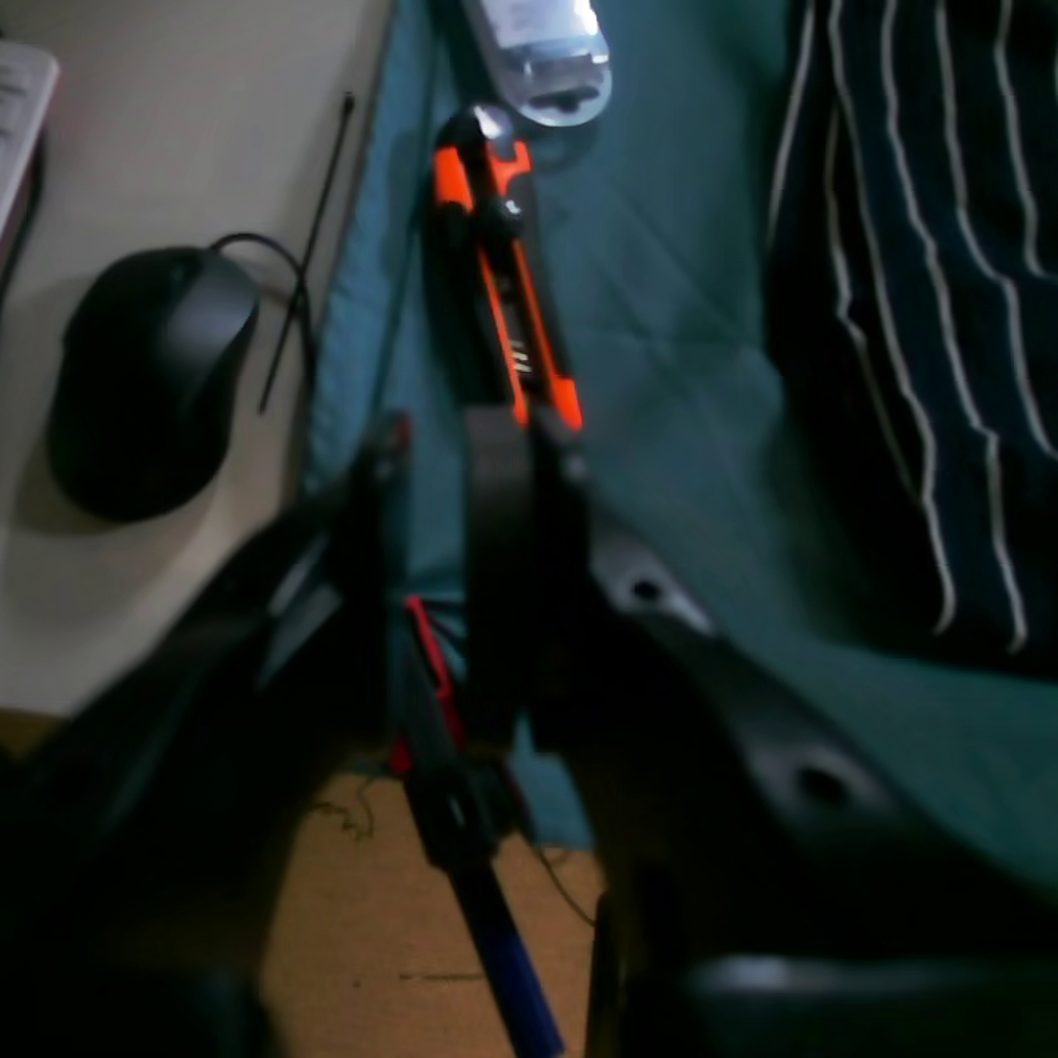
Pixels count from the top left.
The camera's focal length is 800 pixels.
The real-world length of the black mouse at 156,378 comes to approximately 10.3 cm.
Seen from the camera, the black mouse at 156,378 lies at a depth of 27.3 cm.
